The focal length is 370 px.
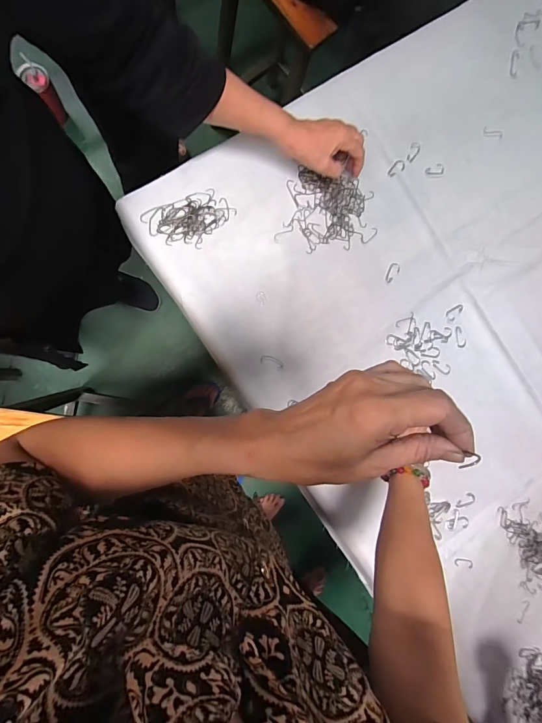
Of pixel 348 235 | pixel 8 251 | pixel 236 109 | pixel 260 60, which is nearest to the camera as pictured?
pixel 8 251

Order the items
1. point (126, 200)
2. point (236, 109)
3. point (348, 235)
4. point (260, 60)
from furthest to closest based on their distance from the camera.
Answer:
point (260, 60), point (348, 235), point (126, 200), point (236, 109)

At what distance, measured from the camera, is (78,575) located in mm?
179

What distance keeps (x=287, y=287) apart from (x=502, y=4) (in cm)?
61.7

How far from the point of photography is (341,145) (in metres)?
0.53

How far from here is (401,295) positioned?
0.63 metres

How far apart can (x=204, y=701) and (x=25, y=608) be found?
9.1 cm

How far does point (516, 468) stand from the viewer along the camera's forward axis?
0.65 meters

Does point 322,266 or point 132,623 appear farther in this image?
point 322,266

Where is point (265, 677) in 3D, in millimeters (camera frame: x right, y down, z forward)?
(-3, 189, 222)

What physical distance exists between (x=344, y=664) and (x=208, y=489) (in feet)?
0.71

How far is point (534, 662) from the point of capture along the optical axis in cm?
64.9

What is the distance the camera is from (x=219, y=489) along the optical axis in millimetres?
443

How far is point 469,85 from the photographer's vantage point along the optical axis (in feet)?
2.08

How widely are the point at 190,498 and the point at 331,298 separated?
37.8 cm

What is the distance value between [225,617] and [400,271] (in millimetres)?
554

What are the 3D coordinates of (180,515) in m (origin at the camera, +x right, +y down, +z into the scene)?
(-0.095, 0.162, 0.389)

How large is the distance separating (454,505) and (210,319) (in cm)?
51.6

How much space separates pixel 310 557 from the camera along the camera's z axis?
1425 mm

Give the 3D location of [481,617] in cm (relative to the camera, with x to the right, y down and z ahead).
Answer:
(36.2, 44.0, 63.8)

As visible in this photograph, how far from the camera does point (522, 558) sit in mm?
649

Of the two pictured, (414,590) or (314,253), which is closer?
(414,590)

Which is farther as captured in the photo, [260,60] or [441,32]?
[260,60]
